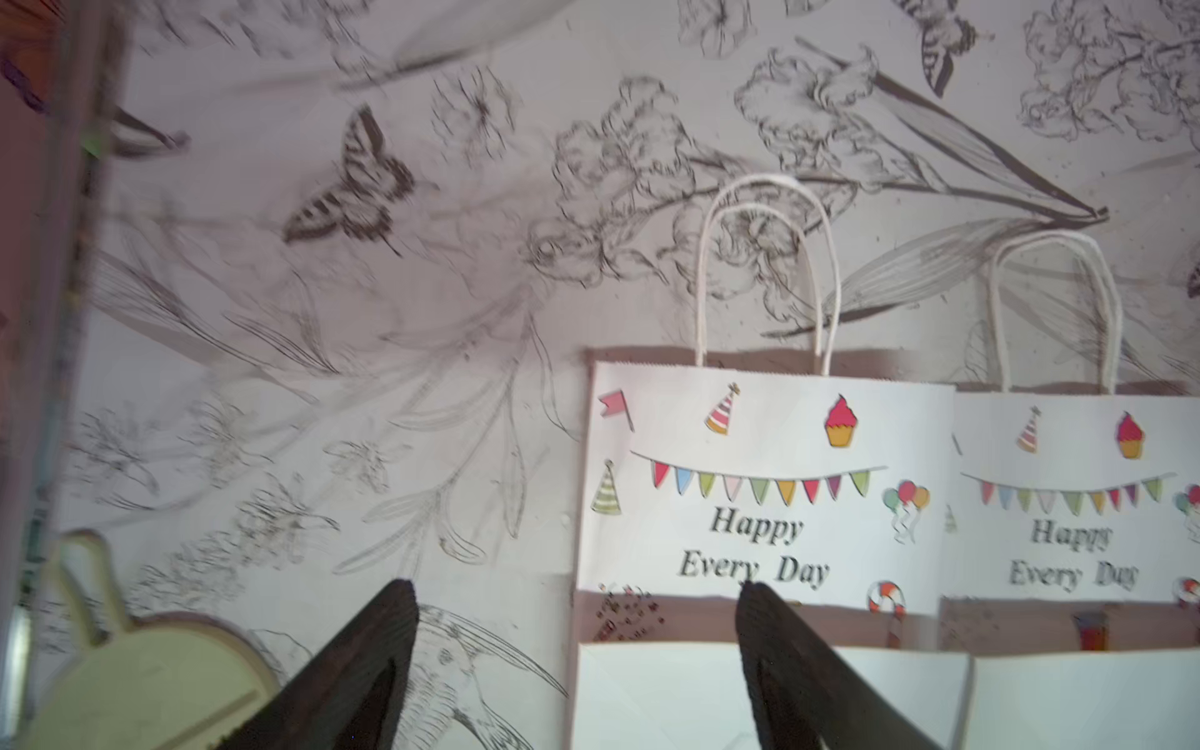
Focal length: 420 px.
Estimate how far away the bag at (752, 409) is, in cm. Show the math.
Actual size ~ 22.6 cm
Endpoints: (591, 405), (951, 416)
Size in pixels = sqrt((951 - 591)**2 + (416 - 405)**2) = 360 px
Depth = focal length * actual size / size in pixels = 420 * 22.6 / 360 = 26.4 cm
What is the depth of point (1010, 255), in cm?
28.4
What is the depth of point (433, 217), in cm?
25.3
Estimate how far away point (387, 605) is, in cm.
8.2
